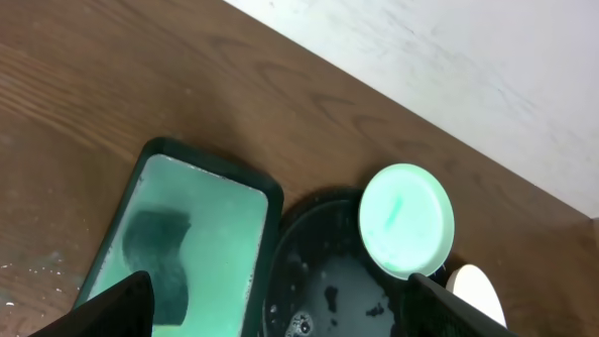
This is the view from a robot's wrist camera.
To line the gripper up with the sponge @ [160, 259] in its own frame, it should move 14 centimeters left and 18 centimeters down.
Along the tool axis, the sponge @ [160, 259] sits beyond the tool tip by 22 centimeters.
